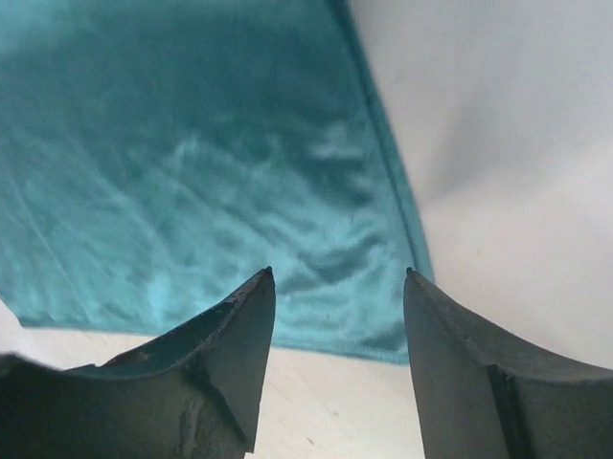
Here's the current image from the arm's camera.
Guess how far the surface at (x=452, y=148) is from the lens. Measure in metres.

~0.144 metres.

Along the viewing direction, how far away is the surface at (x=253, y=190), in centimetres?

~20.2 centimetres.

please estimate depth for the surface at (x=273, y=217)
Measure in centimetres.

~20.5 centimetres.

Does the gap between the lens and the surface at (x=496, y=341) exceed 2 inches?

Yes.

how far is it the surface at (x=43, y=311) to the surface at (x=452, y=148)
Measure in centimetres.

~44.0 centimetres.

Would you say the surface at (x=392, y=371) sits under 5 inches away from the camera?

No.

